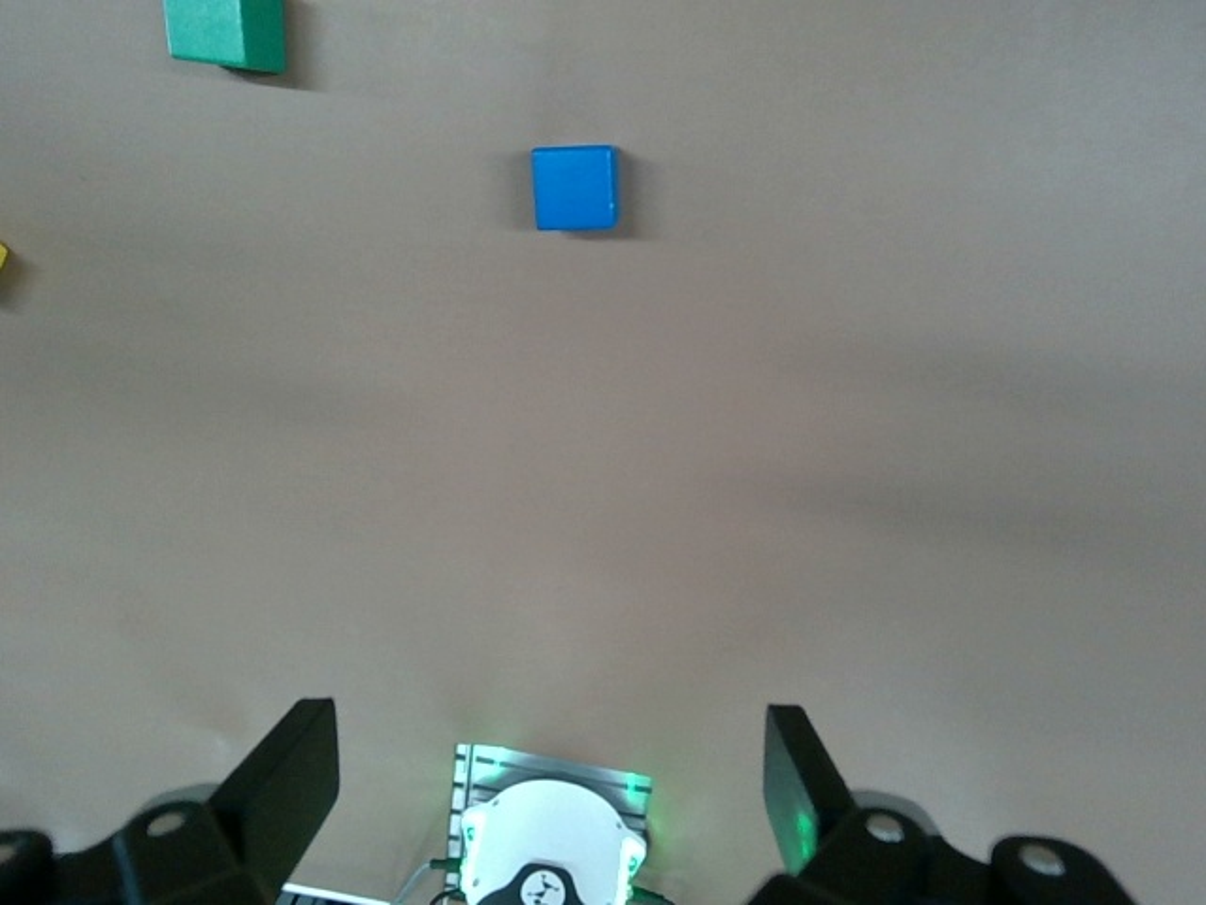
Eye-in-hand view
How wide do my fingers need to spread to hold the blue block? A rough figure will do.
Answer:
about 0.06 metres
